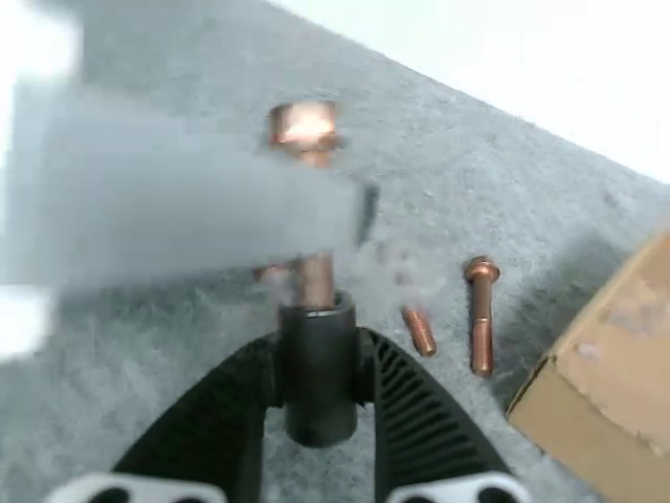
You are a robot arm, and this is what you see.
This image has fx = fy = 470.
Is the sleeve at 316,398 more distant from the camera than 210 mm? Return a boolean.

False

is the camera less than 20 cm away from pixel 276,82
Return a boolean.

False

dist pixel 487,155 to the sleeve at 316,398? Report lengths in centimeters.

~35.8 cm

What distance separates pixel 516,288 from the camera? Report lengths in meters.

I'd say 0.296 m.

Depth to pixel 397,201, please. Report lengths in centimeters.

Approximately 34.9 cm.

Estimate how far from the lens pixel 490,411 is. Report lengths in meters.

It's about 0.225 m away.

